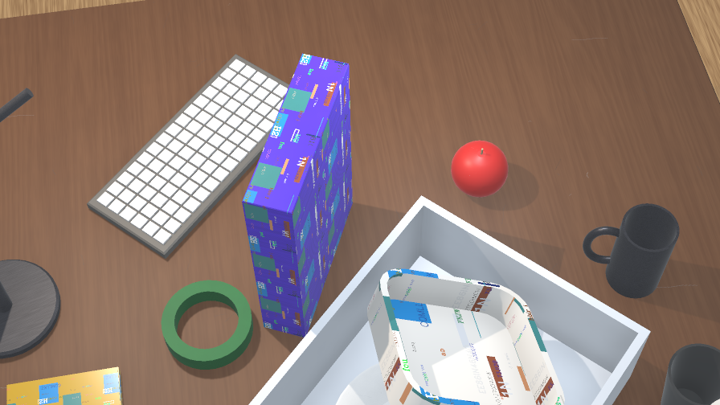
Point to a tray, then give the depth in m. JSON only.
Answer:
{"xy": [458, 343], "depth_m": 1.294}

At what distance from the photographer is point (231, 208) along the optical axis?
149.4 centimetres

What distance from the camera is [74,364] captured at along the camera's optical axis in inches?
54.29

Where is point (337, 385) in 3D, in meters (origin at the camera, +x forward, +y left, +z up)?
(1.359, 0.026, -0.213)

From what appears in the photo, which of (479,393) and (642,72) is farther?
(642,72)

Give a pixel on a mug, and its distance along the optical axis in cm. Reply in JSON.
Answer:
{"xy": [632, 260], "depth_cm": 135.3}

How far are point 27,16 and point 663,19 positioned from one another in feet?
2.97

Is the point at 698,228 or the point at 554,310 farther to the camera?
the point at 698,228

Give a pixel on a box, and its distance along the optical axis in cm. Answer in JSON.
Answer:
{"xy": [301, 194], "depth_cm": 118.1}

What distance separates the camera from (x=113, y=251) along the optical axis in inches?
57.55

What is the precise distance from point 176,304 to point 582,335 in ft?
1.57

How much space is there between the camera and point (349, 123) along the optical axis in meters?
1.34

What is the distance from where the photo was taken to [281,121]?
1.22m

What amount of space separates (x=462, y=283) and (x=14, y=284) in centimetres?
54.6

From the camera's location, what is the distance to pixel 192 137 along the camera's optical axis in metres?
1.54

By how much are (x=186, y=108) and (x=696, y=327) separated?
711mm

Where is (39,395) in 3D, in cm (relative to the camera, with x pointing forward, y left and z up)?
(134.4, 36.8, -22.2)

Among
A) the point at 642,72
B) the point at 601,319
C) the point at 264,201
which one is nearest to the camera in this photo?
the point at 264,201

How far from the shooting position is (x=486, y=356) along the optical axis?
1.29 meters

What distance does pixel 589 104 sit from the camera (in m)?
1.58
